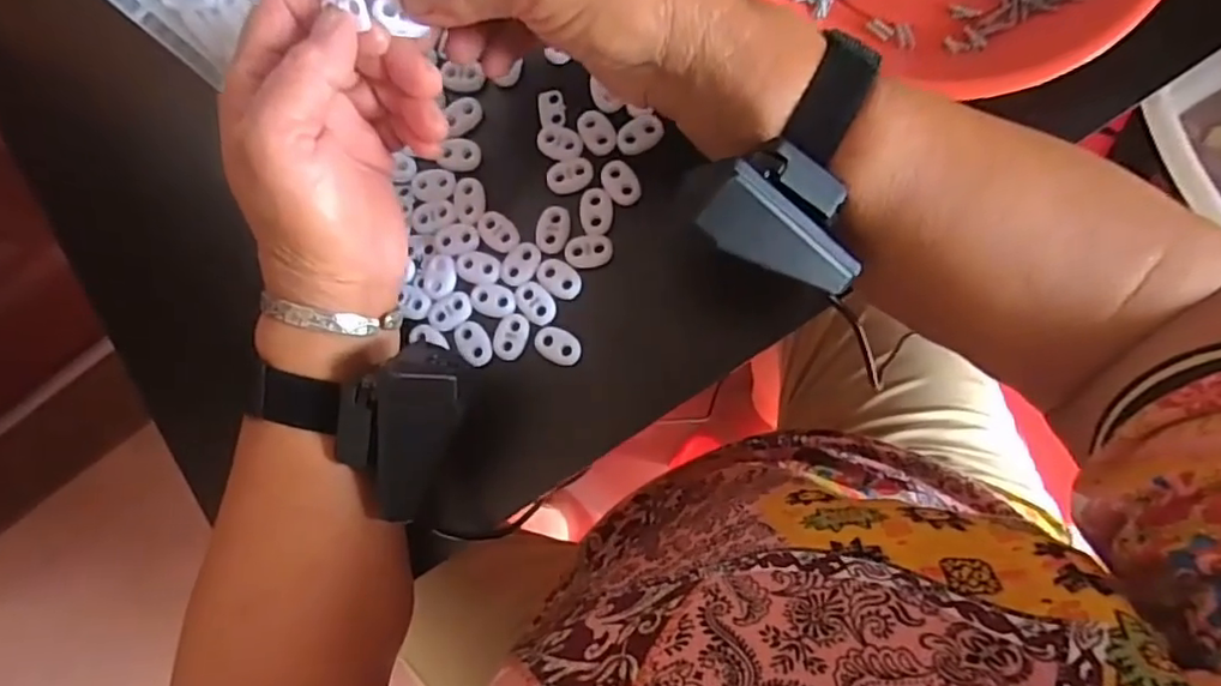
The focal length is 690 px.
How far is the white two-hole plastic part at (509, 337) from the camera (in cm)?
33.2
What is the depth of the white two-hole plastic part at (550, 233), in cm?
33.2
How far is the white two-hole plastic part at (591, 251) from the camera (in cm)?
33.0
